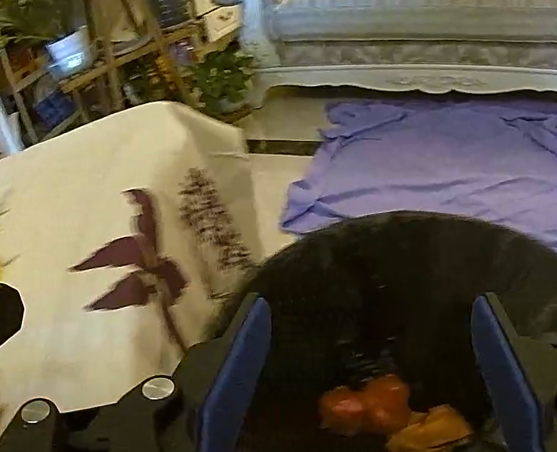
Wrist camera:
**Which object lies further away from the lens, the point at (221, 156) or the point at (304, 412)?**
the point at (221, 156)

**Estimate the true distance between the point at (305, 77) and the point at (221, 156). Give it in metres.**
It's about 1.36 meters.

**If you measured straight from the point at (503, 40) to the point at (244, 6) with a ruler, what would you get? Give it in metres.**
Straight line: 1.05 meters.

**Give me the depth of the point at (125, 52). Give it in metres.**
It's about 1.40 meters away.

